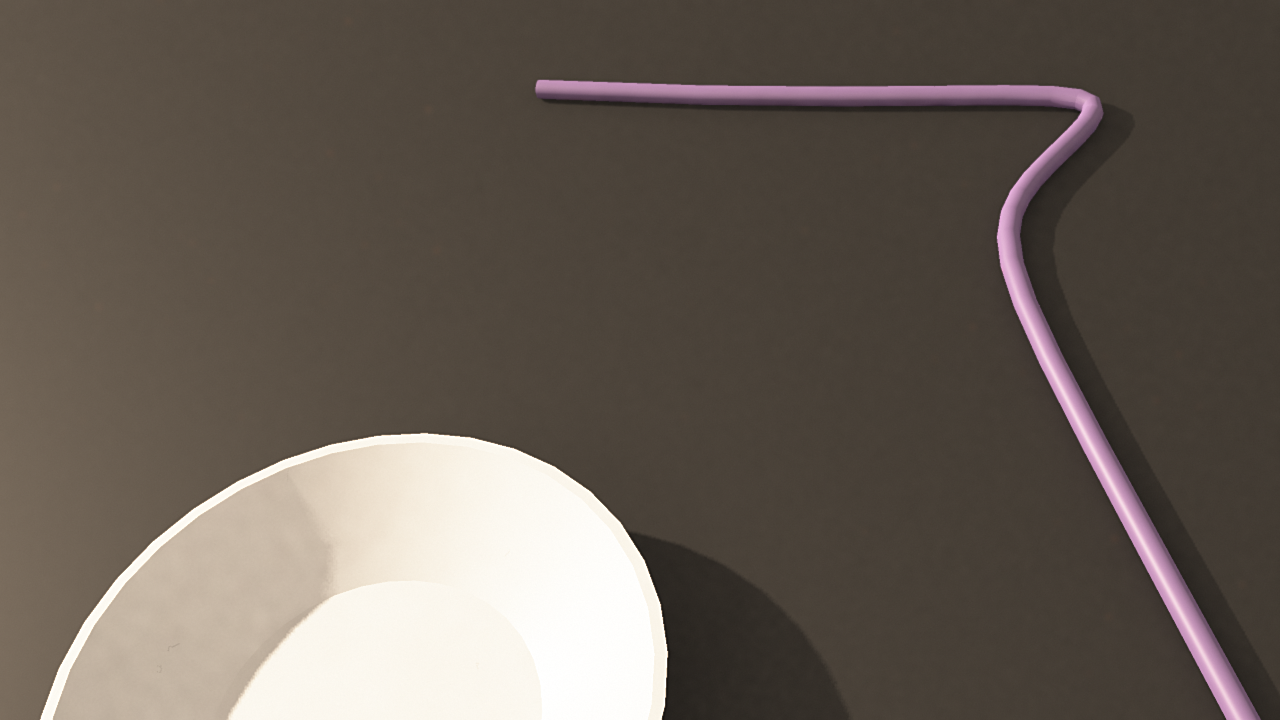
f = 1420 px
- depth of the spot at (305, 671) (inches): 14.0
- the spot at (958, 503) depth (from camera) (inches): 14.4
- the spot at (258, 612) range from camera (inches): 14.4
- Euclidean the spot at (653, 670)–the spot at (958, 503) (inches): 3.8
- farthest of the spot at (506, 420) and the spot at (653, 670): spot at (506, 420)
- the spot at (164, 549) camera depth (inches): 14.3
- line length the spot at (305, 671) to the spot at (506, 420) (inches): 3.6
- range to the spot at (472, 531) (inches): 14.5
